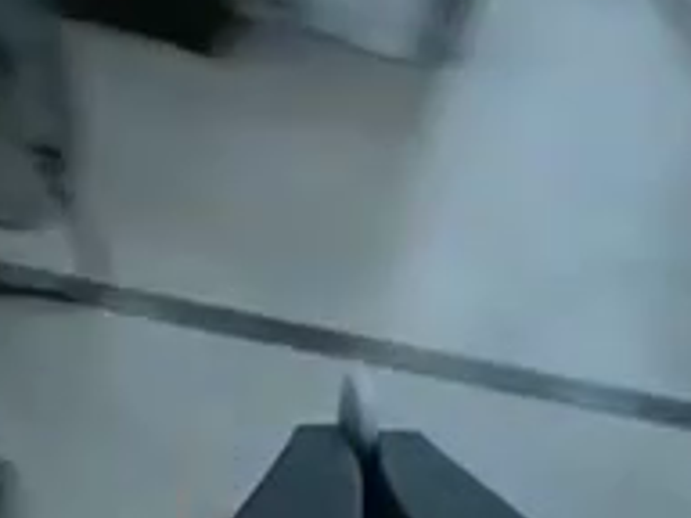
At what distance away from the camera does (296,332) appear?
2018 millimetres

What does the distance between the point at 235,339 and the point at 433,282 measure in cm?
46.3

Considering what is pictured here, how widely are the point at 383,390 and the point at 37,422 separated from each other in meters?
0.574

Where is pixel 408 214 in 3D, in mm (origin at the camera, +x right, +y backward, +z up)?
(123, -2433, 92)

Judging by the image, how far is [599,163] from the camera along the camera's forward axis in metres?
2.824

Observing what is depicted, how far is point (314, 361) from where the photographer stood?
1964mm

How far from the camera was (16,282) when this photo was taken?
6.286ft

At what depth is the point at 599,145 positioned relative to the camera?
9.571 feet

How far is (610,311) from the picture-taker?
230.9 cm

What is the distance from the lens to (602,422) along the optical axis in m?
2.009

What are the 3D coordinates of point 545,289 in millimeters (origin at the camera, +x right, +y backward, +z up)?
(382, -2316, -61)

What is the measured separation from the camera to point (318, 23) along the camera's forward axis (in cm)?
310.7

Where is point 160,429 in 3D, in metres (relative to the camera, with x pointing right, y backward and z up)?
(-0.283, -1.741, -0.258)

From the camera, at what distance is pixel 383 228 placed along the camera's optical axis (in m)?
2.369

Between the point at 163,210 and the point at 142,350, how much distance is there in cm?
42.7

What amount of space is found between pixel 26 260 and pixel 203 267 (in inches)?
12.54
